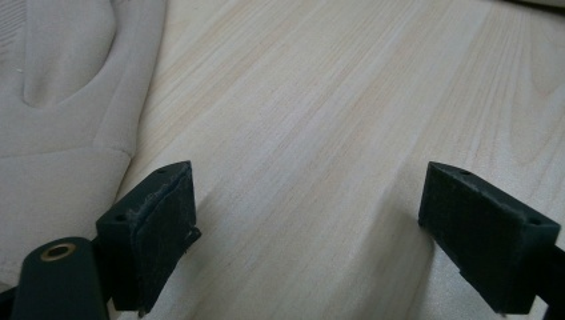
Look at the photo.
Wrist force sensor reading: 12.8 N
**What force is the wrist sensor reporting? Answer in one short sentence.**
The wrist sensor is reporting a force of 12.8 N.

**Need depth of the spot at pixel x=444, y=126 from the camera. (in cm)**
12.6

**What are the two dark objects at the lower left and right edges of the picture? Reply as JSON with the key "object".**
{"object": "gripper fingers"}

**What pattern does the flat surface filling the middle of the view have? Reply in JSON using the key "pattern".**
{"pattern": "light wood grain"}

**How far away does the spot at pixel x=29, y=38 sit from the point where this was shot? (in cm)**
14.6

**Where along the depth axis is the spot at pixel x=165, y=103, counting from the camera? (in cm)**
13.0

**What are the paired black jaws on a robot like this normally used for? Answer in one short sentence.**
They are used to grasp and hold objects.

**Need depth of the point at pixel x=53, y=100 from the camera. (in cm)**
12.9

